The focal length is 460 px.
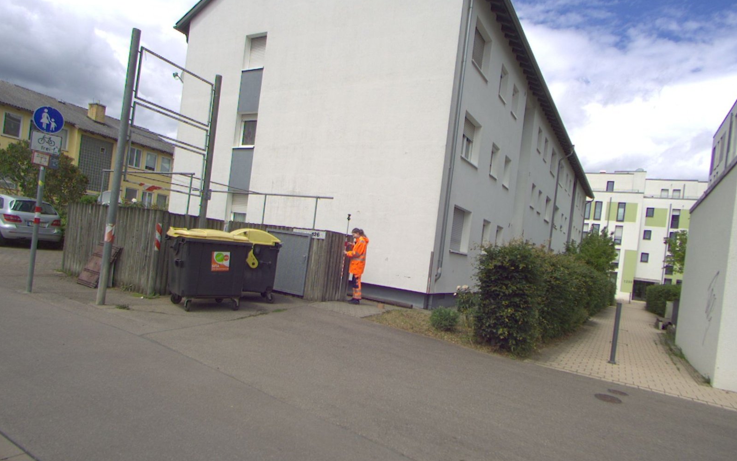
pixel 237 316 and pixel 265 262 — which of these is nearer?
pixel 237 316

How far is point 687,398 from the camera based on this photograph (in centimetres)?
646

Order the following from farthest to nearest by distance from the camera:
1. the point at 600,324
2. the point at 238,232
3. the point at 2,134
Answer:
1. the point at 2,134
2. the point at 600,324
3. the point at 238,232

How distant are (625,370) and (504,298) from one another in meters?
2.58

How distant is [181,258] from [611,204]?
204 feet

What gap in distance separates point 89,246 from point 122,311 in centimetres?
325

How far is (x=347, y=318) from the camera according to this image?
895 cm

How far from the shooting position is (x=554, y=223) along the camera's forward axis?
28.4 meters

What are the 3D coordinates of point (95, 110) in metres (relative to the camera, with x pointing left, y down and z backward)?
(22.83, -9.64, -38.53)

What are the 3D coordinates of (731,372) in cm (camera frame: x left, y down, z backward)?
(-586, 221, -733)

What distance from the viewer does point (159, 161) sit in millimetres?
41623

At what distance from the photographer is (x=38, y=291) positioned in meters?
7.79

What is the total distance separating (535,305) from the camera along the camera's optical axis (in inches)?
305

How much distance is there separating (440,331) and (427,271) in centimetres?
375

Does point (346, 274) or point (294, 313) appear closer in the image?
point (294, 313)

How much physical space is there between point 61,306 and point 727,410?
31.6 feet

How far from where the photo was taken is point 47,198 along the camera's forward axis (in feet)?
58.1

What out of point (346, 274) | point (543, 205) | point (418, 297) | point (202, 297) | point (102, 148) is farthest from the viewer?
point (102, 148)

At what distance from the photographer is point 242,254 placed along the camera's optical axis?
8045 millimetres

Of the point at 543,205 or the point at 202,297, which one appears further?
the point at 543,205

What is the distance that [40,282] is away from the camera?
889cm

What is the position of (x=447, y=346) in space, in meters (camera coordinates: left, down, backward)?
(-1.36, 1.92, -7.74)

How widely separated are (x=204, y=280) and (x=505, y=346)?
523cm
